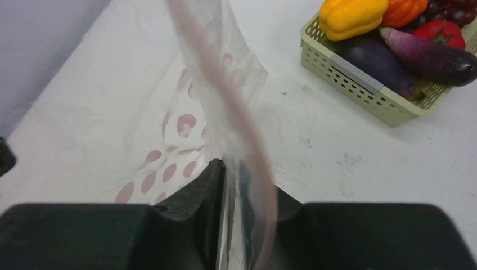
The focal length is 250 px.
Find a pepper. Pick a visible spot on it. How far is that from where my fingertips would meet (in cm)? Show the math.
Where the fingertips would meet: at (231, 164), depth ≈ 14.9 cm
Pepper: at (350, 17), depth ≈ 33.1 cm
Ahead = object depth - fingertip depth = 33.1 - 14.9 = 18.2 cm
Right of the fingertips ≈ 15.8 cm
Down from the fingertips ≈ -17.9 cm
Straight-line distance = √(ahead² + right² + down²) = √(18.2² + 15.8² + (-17.9)²) = 30.0 cm
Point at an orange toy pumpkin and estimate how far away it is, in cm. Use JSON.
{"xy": [403, 11], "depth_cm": 34.9}
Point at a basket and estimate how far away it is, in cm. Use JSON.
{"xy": [390, 107], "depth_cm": 34.8}
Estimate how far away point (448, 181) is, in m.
0.351
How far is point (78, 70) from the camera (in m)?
0.497
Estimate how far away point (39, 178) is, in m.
0.430
